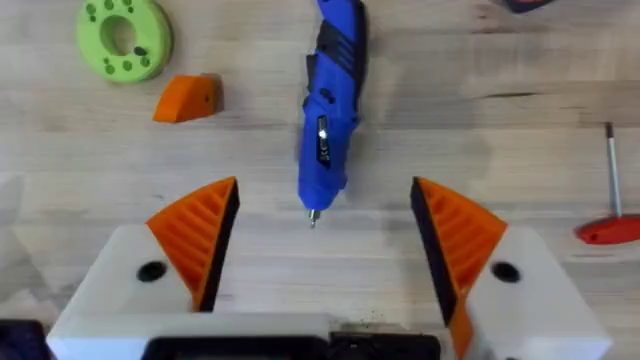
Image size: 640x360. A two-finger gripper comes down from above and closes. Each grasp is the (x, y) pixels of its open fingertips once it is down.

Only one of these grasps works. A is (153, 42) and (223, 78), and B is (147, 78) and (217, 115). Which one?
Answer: B

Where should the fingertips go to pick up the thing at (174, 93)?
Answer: [[168, 74], [193, 126]]

